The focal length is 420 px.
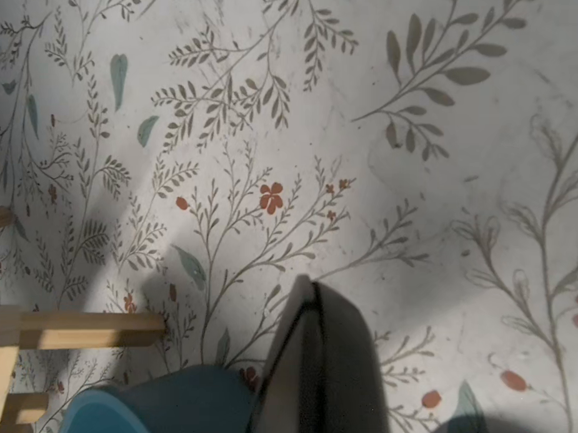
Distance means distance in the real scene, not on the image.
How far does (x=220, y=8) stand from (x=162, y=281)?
0.470 ft

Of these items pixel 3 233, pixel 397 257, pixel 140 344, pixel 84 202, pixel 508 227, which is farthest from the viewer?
pixel 3 233

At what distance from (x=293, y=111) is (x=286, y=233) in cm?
5.0

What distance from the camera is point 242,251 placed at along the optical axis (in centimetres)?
21.0

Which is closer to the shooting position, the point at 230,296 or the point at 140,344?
the point at 230,296

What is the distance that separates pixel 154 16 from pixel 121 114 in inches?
2.31

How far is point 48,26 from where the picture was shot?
12.10 inches

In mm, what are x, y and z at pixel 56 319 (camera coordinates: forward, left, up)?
(222, 121, -50)

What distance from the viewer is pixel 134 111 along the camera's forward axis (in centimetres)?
25.5

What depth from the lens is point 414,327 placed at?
15.8 cm

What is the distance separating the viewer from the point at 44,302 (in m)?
0.352

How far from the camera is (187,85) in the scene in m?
0.224

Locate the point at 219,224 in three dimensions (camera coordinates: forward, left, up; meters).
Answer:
(0.218, 0.036, -0.004)

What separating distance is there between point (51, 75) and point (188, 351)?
0.693 feet

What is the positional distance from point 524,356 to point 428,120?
0.082 m

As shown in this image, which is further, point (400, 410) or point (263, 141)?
point (263, 141)

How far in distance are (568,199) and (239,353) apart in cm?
16.1

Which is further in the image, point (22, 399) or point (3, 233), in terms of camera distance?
point (3, 233)

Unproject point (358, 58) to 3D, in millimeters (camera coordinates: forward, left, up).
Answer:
(163, -27, 56)

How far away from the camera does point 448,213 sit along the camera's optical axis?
5.78 inches

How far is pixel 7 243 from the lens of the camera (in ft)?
1.266

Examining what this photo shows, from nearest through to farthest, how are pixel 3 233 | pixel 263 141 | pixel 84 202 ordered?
pixel 263 141
pixel 84 202
pixel 3 233

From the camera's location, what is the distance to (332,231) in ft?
0.580
